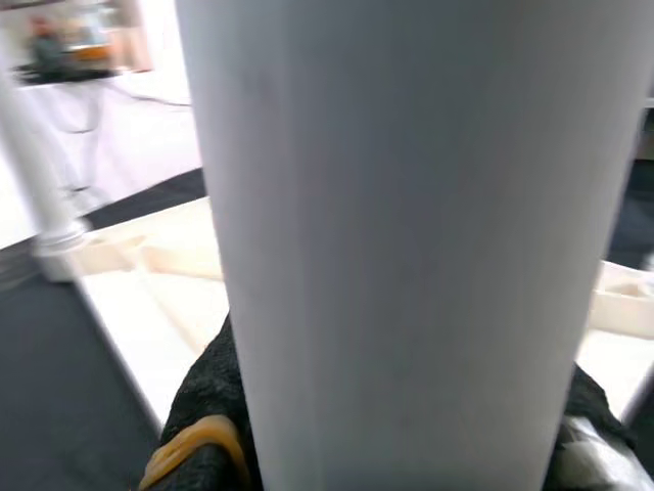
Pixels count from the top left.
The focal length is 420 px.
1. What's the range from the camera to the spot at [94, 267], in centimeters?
Close to 45.0 cm.
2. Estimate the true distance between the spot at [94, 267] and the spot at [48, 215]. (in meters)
About 0.070 m, straight-line.
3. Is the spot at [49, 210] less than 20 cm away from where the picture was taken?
No
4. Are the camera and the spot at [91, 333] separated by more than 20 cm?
Yes
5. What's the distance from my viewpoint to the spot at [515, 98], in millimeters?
41 mm, roughly.
